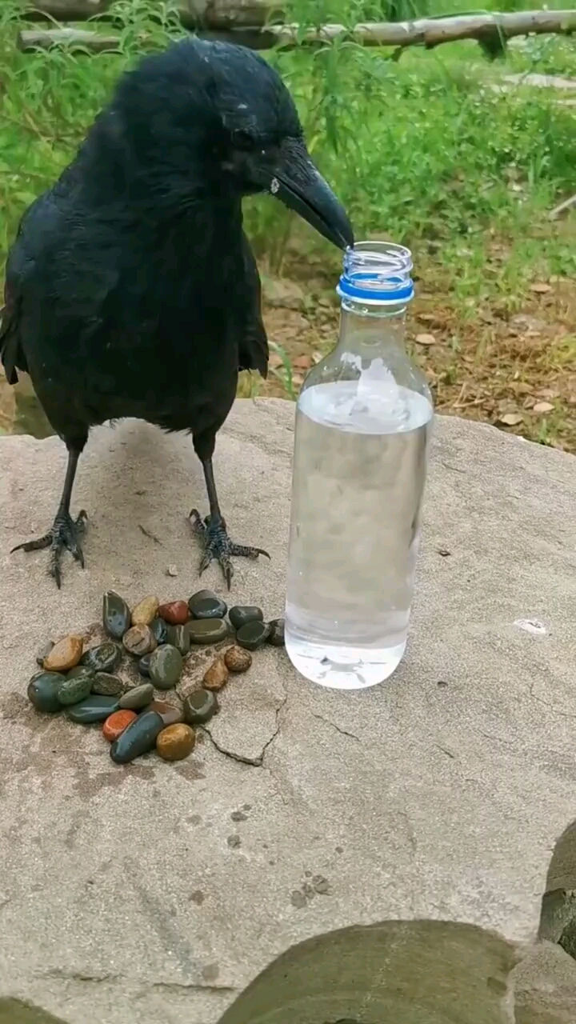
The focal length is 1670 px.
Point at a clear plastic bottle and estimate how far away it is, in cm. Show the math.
Position in the image: (357, 485)
Edges: (342, 687), (378, 245)
Span in pixels = sqrt((378 - 342)^2 + (687 - 245)^2) = 443 px
Actual span ≈ 19.8 cm
Distance from the camera = focal length * actual span / span in pixels = 1670 * 19.8 / 443 = 74.6 cm
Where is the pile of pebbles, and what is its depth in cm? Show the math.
Position in the image: (155, 668)
Edges: (36, 709), (282, 622)
Span in pixels = sqrt((282 - 36)^2 + (709 - 622)^2) = 261 px
Actual span ≈ 11.5 cm
Distance from the camera = focal length * actual span / span in pixels = 1670 * 11.5 / 261 = 73.6 cm
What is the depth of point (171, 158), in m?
0.704
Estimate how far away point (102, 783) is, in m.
0.688
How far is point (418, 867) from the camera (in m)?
0.658
